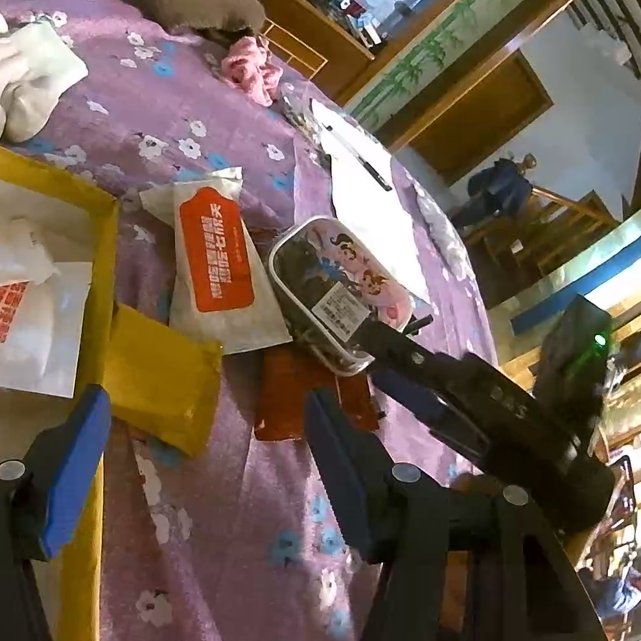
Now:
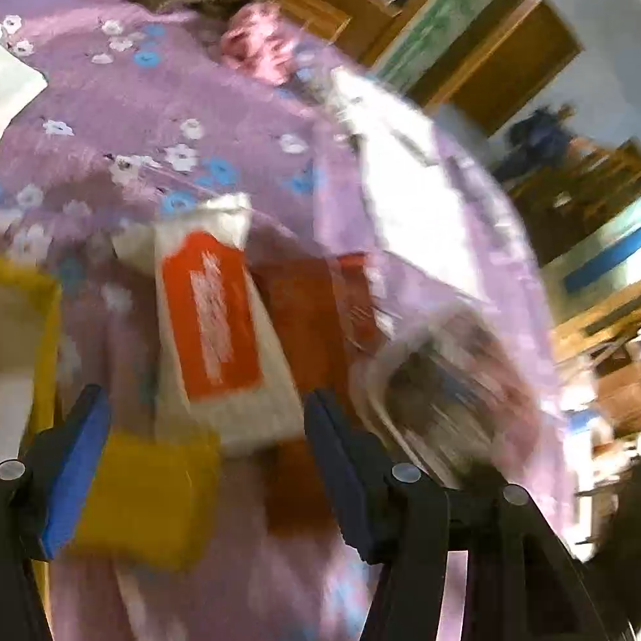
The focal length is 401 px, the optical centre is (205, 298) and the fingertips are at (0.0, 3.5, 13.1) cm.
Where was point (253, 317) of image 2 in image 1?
[248, 255]
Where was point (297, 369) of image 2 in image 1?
[280, 300]
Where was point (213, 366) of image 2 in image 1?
[217, 287]
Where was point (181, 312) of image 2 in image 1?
[193, 245]
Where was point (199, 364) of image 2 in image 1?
[206, 283]
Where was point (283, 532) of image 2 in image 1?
[269, 439]
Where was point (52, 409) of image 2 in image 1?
[110, 290]
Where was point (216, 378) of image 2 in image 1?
[219, 296]
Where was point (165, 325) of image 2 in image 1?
[181, 254]
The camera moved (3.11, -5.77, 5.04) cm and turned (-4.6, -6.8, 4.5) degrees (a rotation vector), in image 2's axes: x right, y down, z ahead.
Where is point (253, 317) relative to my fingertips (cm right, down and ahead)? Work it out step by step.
Same point in image 1: (248, 255)
Lens distortion: small
Without the rotation = (248, 255) rotated by (4.6, 6.8, -4.5) degrees = (293, 216)
Disparity in y = 216 − 317 = -101 px
Pixels from centre = 216 − 298 = -82 px
Depth = (focal length × move down − pixels from centre × move ahead) / disparity = (401 × (-5.77) − (-82) × 5.04) / (-101) = (-2313.77 − (-413.28)) / (-101) = -1900.49 / (-101) = 18.8 cm
Right of the camera = (x − centre x) × depth / focal length = (253 − 205) × 18.8 / 401 = 2.3 cm
Down from the camera = (y − centre y) × depth / focal length = (317 − 298) × 18.8 / 401 = 0.9 cm
From the fingertips = (right, down, depth) − fingertips = (2.3, 0.9, 18.8) − (0.0, 3.5, 13.1) = (2.3, -2.6, 5.7) cm
Would closing now pinch that exact spot? no
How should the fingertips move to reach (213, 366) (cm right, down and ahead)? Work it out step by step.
Same point in image 1: (217, 287)
Lens distortion: small
Without the rotation = (217, 287) rotated by (4.6, 6.8, -4.5) degrees = (263, 252)
Disparity in y = 252 − 366 = -114 px
Pixels from centre = 252 − 298 = -46 px
Depth = (focal length × move down − pixels from centre × move ahead) / disparity = (401 × (-5.77) − (-46) × 5.04) / (-114) = (-2313.77 − (-231.84)) / (-114) = -2081.93 / (-114) = 18.3 cm
Right of the camera = (x − centre x) × depth / focal length = (213 − 205) × 18.3 / 401 = 0.4 cm
Down from the camera = (y − centre y) × depth / focal length = (366 − 298) × 18.3 / 401 = 3.1 cm
From the fingertips = (right, down, depth) − fingertips = (0.4, 3.1, 18.3) − (0.0, 3.5, 13.1) = (0.4, -0.4, 5.2) cm
Would closing now pinch that exact spot? no
